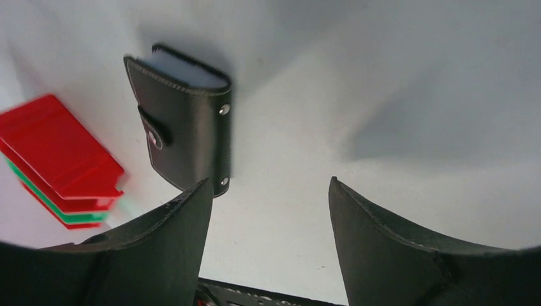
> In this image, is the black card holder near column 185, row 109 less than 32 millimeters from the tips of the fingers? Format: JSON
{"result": false}
